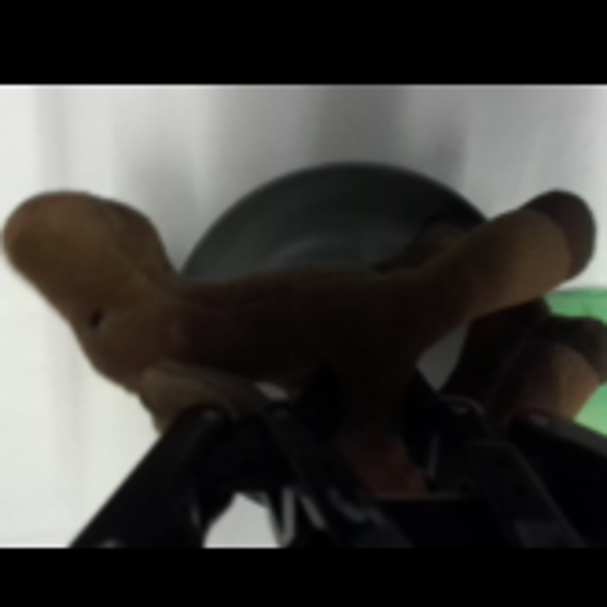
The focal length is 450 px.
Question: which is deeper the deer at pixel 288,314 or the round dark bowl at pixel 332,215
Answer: round dark bowl

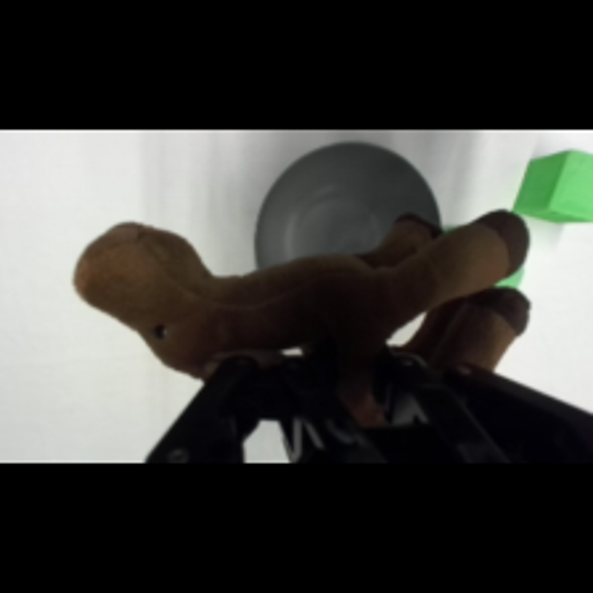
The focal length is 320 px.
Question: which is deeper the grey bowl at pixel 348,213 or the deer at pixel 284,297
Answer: grey bowl

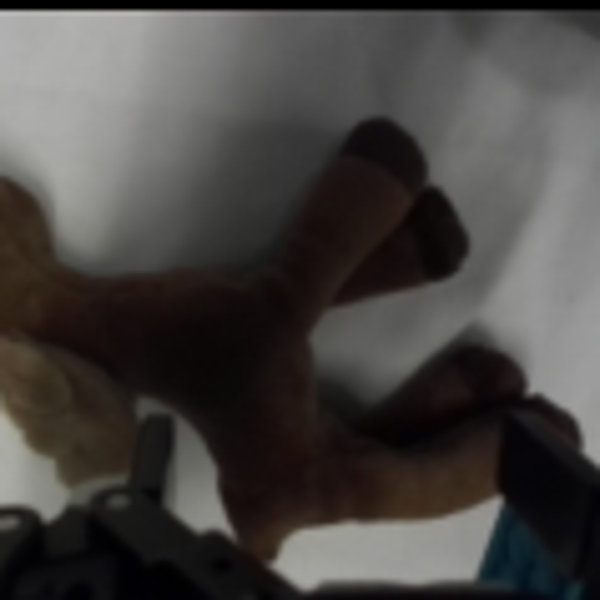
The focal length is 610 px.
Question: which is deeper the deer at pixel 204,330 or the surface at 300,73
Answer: surface at 300,73

